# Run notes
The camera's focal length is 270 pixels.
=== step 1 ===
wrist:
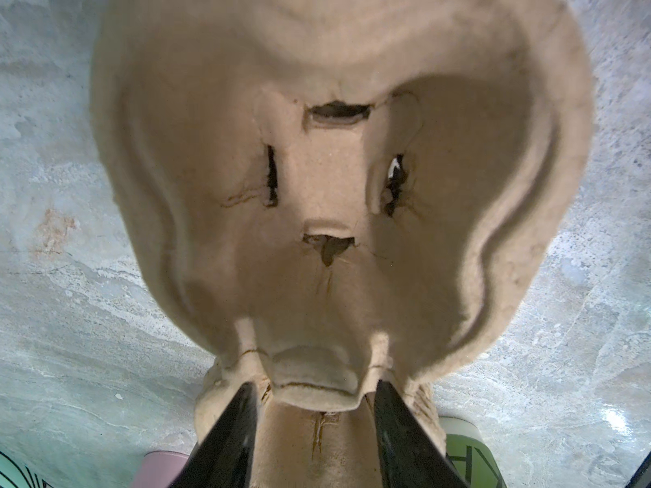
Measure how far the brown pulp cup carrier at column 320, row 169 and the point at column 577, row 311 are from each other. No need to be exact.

About 7 inches, straight-line.

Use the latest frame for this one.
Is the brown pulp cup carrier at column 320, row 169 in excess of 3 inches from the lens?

Yes.

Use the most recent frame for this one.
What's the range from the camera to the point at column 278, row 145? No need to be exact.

Approximately 4 inches.

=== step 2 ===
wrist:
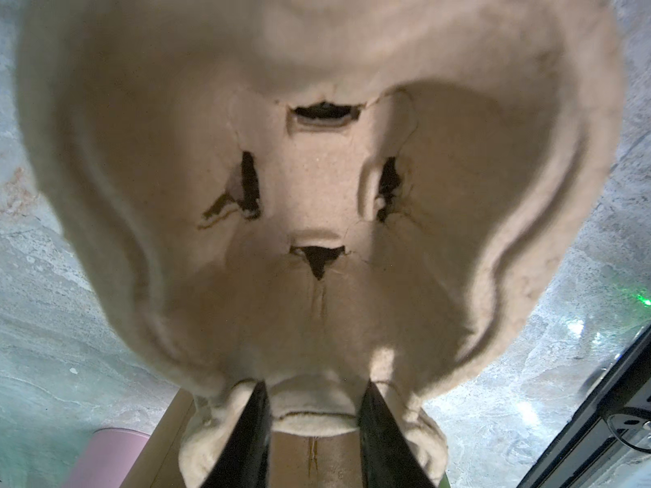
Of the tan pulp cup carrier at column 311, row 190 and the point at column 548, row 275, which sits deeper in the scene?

The tan pulp cup carrier at column 311, row 190 is deeper.

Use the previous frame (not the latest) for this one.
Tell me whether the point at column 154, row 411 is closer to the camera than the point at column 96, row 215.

No.

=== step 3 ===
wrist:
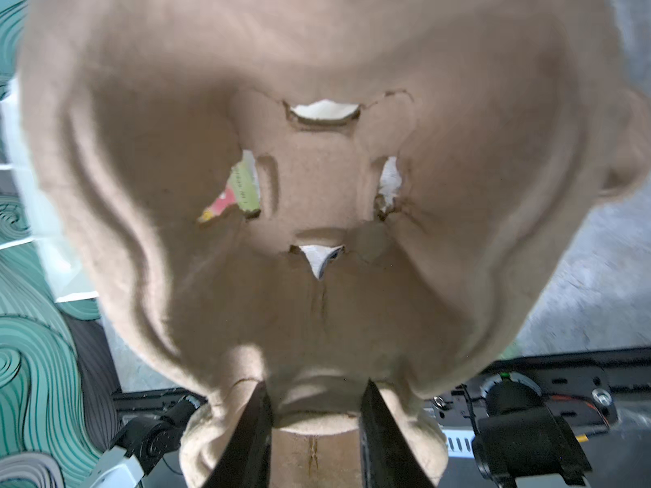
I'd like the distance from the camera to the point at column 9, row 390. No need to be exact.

23 inches.

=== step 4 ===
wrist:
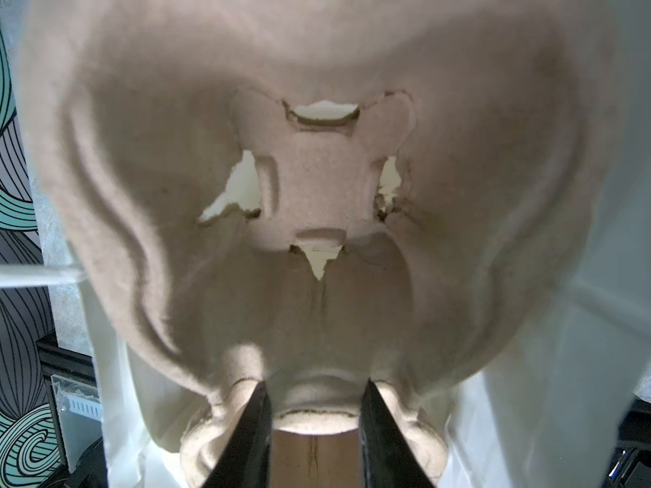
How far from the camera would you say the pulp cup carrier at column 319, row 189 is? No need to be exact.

About 3 inches from the camera.

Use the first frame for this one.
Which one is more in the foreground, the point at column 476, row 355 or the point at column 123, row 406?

That would be the point at column 476, row 355.

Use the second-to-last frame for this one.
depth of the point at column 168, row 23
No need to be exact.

I'd say 2 inches.

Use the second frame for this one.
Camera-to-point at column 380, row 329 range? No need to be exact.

4 inches, roughly.

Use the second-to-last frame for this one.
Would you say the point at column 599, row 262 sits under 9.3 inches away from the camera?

No.

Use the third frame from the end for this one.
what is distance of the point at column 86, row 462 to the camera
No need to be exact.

Close to 11 inches.

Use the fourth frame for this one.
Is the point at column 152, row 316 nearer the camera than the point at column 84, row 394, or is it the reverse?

That's the point at column 152, row 316.

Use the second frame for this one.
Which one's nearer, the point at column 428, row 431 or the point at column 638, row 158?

Closer: the point at column 428, row 431

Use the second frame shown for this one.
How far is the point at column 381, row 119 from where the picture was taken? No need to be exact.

Roughly 3 inches from the viewpoint.

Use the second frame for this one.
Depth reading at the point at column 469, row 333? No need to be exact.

Close to 3 inches.

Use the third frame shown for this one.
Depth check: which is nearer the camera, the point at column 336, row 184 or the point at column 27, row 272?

Pretty sure it's the point at column 336, row 184.

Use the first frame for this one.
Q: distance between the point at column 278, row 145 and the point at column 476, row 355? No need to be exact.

3 inches or so.

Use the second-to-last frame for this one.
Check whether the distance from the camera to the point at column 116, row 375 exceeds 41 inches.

No.

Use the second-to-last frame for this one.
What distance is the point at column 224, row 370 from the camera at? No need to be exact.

Estimated at 3 inches.

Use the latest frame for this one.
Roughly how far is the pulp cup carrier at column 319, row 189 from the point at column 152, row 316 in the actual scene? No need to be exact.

My estimate is 2 inches.

